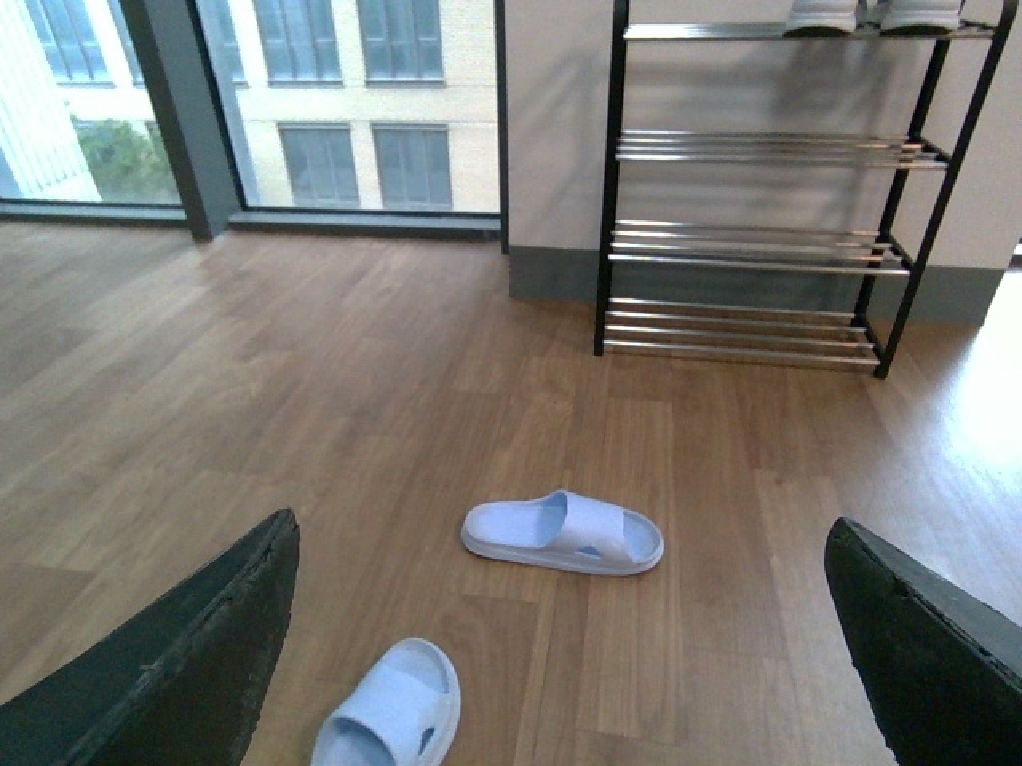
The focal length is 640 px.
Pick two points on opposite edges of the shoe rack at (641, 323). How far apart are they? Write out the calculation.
Real size ≈ 53.5 cm
Opposite edges: (605, 169), (951, 189)
Size in pixels = √((951 - 605)² + (189 - 169)²) = 347 px
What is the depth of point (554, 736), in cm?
58.2
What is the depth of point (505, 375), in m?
1.116
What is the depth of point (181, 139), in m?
1.680
